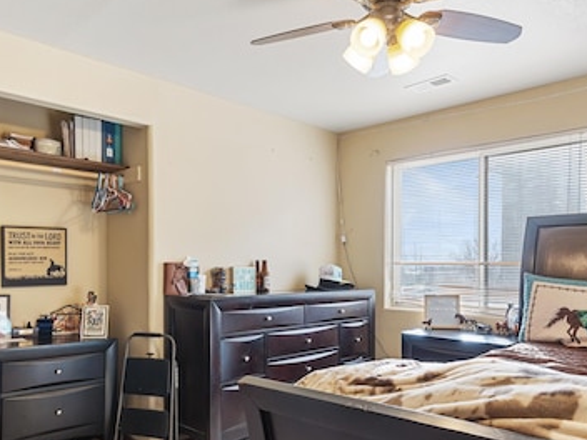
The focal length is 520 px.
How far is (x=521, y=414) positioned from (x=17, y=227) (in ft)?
10.6

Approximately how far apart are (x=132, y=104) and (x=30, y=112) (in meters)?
0.71

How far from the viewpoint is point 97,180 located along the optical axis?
351 cm

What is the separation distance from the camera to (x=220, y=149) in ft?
12.6

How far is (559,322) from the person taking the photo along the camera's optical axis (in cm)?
280

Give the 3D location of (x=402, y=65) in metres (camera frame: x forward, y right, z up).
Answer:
(2.04, 0.44, 0.61)

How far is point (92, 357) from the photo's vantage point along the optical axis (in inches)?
124

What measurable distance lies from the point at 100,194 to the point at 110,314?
33.6 inches

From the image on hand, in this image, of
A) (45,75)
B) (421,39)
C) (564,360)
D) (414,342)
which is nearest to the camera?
(421,39)

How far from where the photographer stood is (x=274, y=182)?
424 centimetres

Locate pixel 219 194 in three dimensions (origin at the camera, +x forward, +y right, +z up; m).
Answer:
(3.81, -0.54, 0.19)

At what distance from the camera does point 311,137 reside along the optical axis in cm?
460

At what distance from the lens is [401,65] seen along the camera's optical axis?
205 centimetres

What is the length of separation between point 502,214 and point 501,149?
48cm

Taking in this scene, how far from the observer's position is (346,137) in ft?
15.8

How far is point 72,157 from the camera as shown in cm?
334

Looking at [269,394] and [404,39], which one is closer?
[269,394]

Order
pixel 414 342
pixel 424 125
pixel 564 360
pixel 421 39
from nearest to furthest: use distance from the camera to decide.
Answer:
pixel 421 39 < pixel 564 360 < pixel 414 342 < pixel 424 125

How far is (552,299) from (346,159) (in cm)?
235

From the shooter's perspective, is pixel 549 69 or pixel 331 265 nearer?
pixel 549 69

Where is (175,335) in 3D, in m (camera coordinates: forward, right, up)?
(3.39, -0.77, -0.76)

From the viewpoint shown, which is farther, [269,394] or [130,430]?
[130,430]

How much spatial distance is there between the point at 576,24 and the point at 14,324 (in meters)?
3.65
